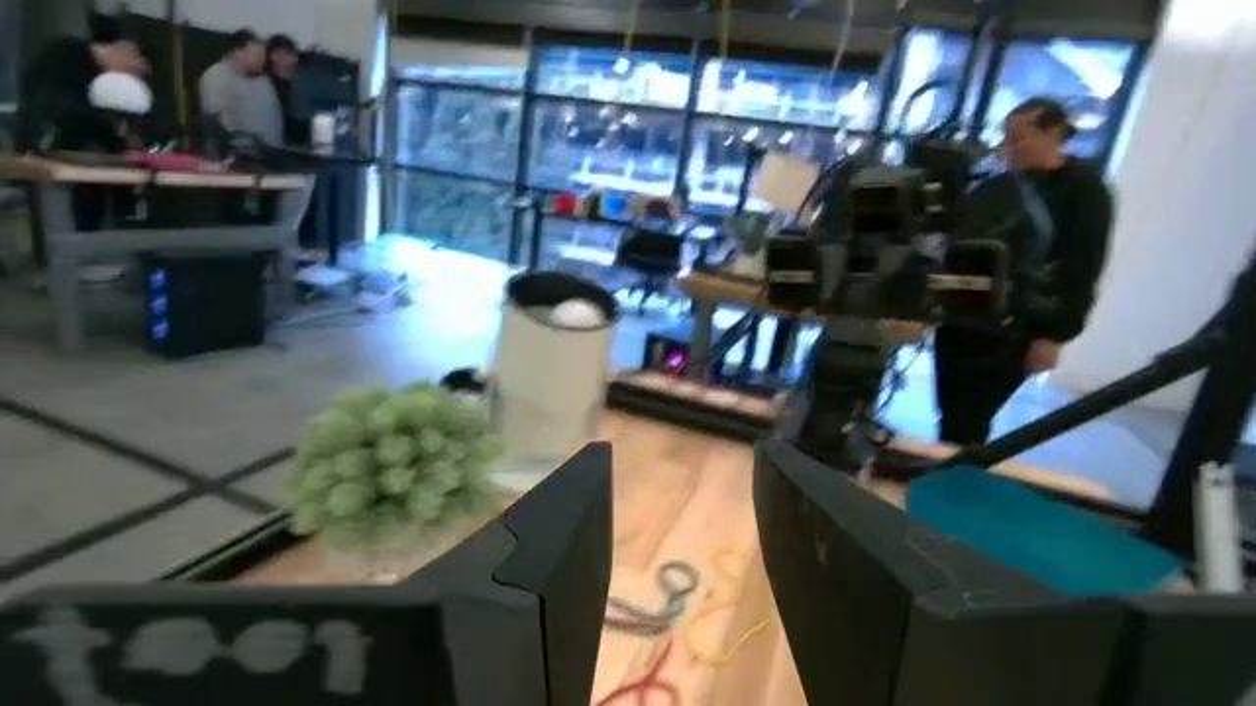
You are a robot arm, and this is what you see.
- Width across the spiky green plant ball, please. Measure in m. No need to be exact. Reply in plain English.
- It measures about 0.13 m.
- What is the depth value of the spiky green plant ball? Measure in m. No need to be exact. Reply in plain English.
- It's 0.40 m away.
